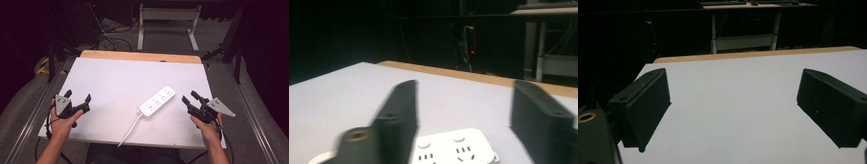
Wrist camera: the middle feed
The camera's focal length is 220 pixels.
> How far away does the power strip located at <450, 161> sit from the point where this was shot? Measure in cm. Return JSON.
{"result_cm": 22.5}
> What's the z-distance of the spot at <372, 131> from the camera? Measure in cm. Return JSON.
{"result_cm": 7.0}
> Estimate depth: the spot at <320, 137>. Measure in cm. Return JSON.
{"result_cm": 34.6}
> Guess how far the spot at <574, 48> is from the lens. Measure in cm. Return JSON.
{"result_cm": 176.3}
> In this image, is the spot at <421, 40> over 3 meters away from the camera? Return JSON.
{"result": false}
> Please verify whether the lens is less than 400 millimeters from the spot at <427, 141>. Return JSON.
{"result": true}
